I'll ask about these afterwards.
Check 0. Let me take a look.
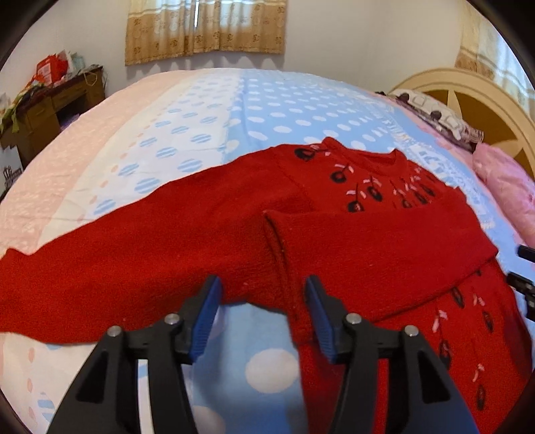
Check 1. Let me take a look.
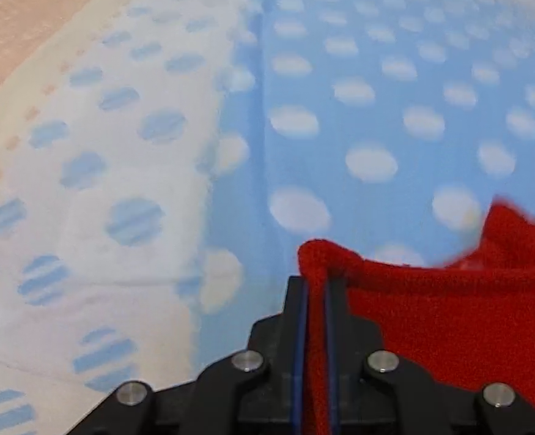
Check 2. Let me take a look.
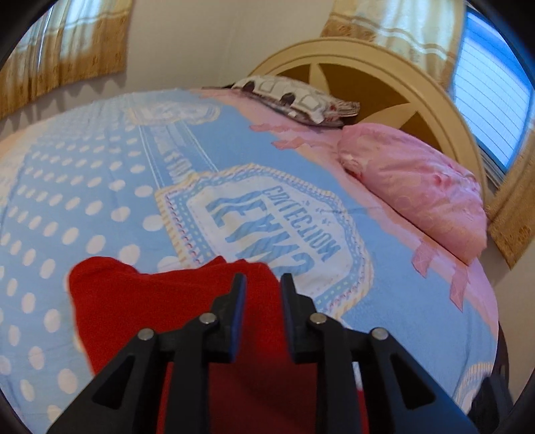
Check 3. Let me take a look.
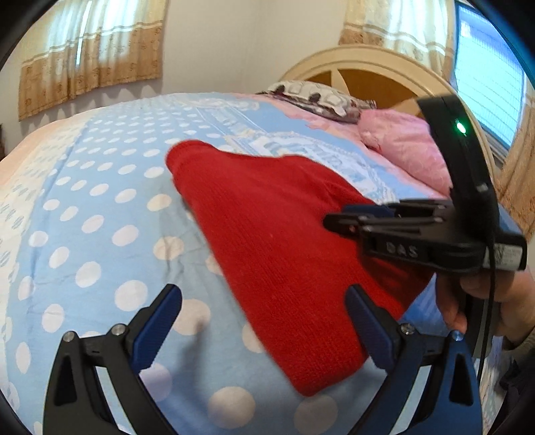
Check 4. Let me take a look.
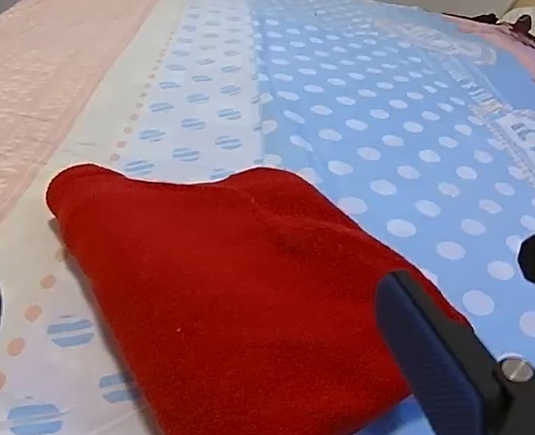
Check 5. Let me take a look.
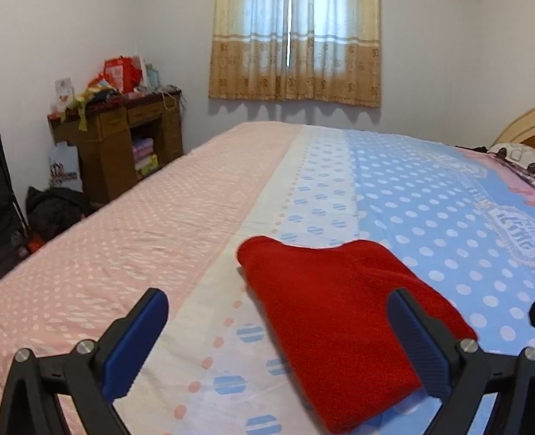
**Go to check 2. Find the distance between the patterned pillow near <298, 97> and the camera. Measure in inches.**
The patterned pillow near <298, 97> has a depth from the camera of 28 inches.

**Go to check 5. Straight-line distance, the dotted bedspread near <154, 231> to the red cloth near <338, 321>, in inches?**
The dotted bedspread near <154, 231> and the red cloth near <338, 321> are 14 inches apart.

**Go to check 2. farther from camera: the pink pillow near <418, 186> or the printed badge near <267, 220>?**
Of the two, the pink pillow near <418, 186> and the printed badge near <267, 220>, the farther is the pink pillow.

